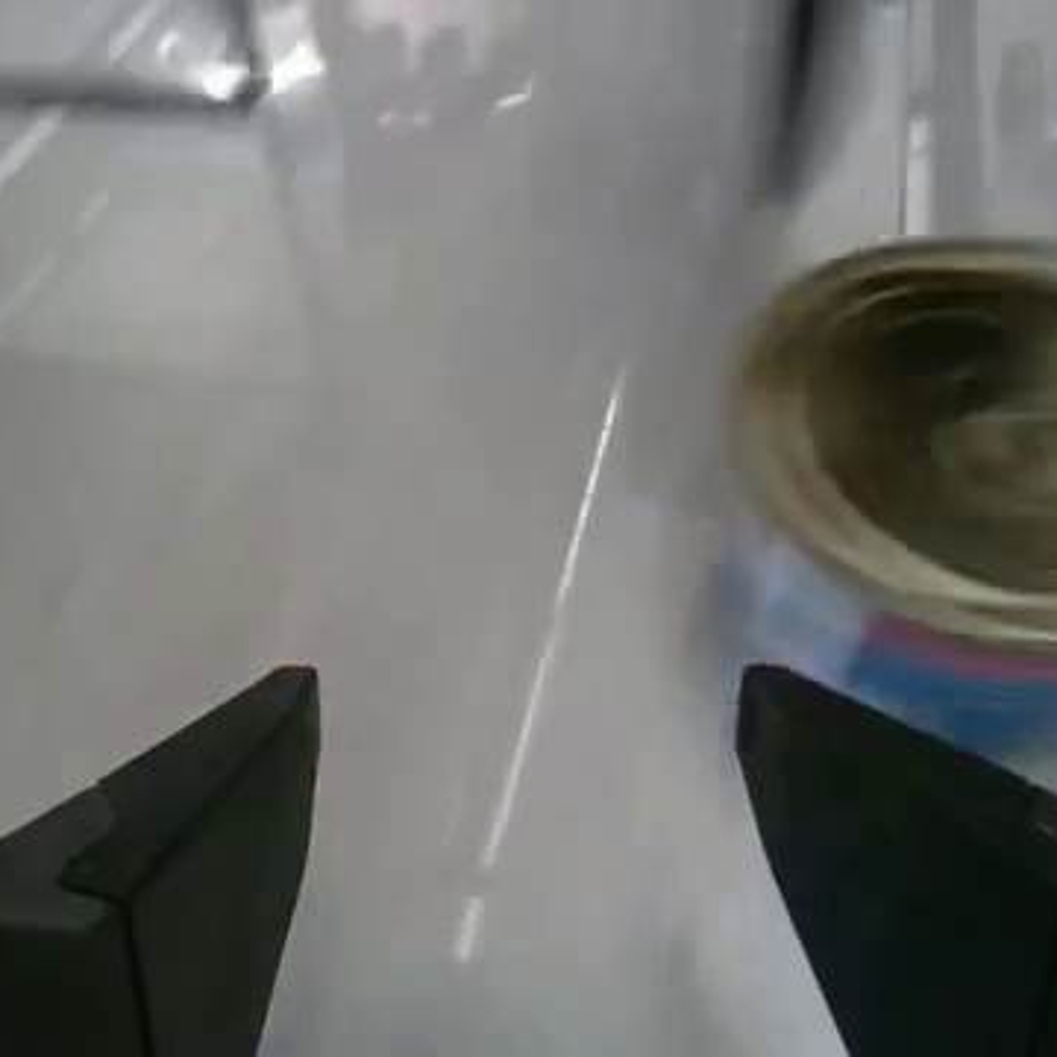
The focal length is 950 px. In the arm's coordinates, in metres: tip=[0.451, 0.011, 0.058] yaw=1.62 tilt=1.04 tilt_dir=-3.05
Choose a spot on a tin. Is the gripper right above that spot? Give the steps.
Tin: at (1026, 482)
Spot straight below the gripper: (541, 892)
Offset right in the image ≈ 0.076 m
Offset up in the image ≈ 0.042 m
Image right, in the arm's axes = (cos(yaw), sin(yaw)) = (cos(1.62), sin(1.62)) = (-0.049, 0.999)
Image up, in the arm's axes = (-sin(yaw), cos(yaw)) = (-0.999, -0.049)
Move = offset right · image right + offset up · image up = 0.076 · (-0.049, 0.999) + 0.042 · (-0.999, -0.049) = (-0.046, 0.074) m
Goal = tip + move = (0.451, 0.011) + (-0.046, 0.074) = (0.405, 0.085) m
Length of the move = √((-0.046)² + 0.074²) = 0.087 m
Lined up (within 0.02 m)? 0.087 ≥ 0.02, so no
